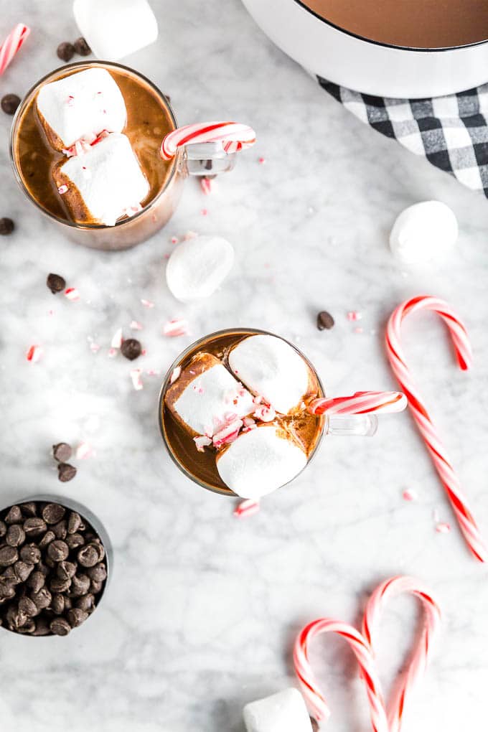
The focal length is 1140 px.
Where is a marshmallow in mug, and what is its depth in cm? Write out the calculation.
Pixel: (102, 181)
Edge pixels: (65, 204), (137, 160)
Size in pixels = √((137 - 65)² + (204 - 160)²) = 84 px
Physical size ≈ 4.1 cm
Depth = focal length × physical size / size in pixels = 1140 × 4.1 / 84 = 55.6 cm
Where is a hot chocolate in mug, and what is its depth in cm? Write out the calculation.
Pixel: (255, 411)
Edge pixels: (158, 411), (405, 407)
Size in pixels = √((405 - 158)² + (411 - 407)²) = 247 px
Physical size ≈ 12.2 cm
Depth = focal length × physical size / size in pixels = 1140 × 12.2 / 247 = 56.3 cm
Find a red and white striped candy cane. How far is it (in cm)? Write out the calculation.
Pixel: (360, 403)
Edge pixels: (307, 407), (407, 400)
Size in pixels = √((407 - 307)² + (407 - 400)²) = 100 px
Physical size ≈ 4.8 cm
Depth = focal length × physical size / size in pixels = 1140 × 4.8 / 100 = 54.7 cm
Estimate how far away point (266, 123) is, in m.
0.633
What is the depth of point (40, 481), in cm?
62.6
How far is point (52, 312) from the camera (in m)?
0.627
